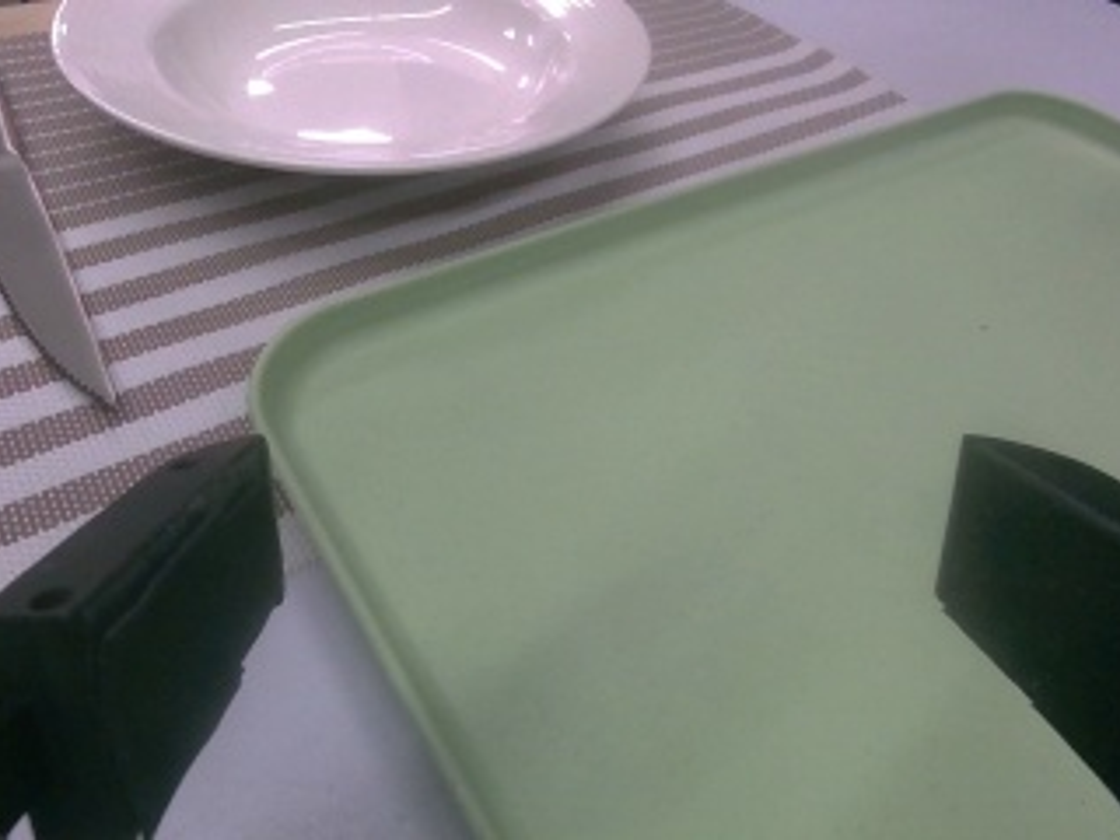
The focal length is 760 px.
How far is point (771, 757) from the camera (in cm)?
14.9
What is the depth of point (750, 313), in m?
0.235
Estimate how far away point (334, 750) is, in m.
0.144
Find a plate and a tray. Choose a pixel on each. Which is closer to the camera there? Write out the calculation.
Plate: at (355, 68), depth ≈ 31.1 cm
Tray: at (771, 404), depth ≈ 21.1 cm
Comparison: 21.1 < 31.1
Answer: tray
